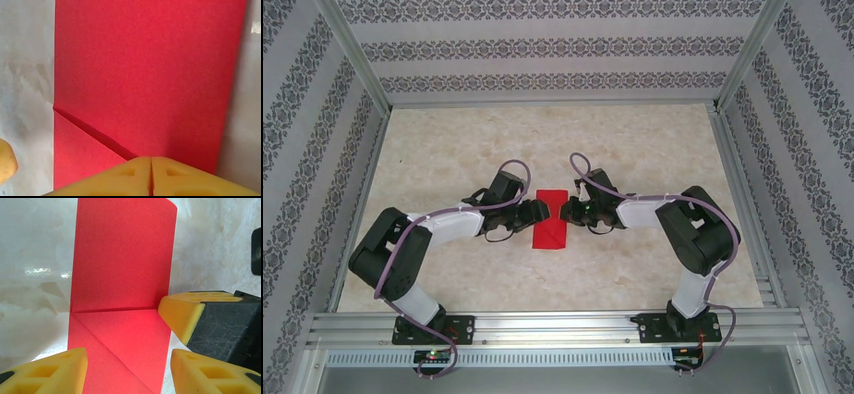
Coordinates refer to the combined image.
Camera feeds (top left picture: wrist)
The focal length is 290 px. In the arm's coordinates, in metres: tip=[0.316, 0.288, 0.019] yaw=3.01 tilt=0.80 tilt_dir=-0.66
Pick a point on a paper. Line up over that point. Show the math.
Paper: pixel (151, 13)
Going straight down, the gripper lands at: (173, 160)
Offset right in the image ≈ -0.007 m
Offset up in the image ≈ 0.051 m
Image right, in the arm's axes = (cos(yaw), sin(yaw)) = (cos(3.01), sin(3.01)) = (-0.991, 0.131)
Image up, in the arm's axes = (-sin(yaw), cos(yaw)) = (-0.131, -0.991)
Move = offset right · image right + offset up · image up = -0.007 · (-0.991, 0.131) + 0.051 · (-0.131, -0.991) = (0.000, -0.051) m
Goal = tip + move = (0.316, 0.288) + (0.000, -0.051) = (0.316, 0.237) m
Length of the move = √(0.000² + (-0.051)²) = 0.051 m
Already lined up (within 0.02 m)? 0.051 ≥ 0.02, so no
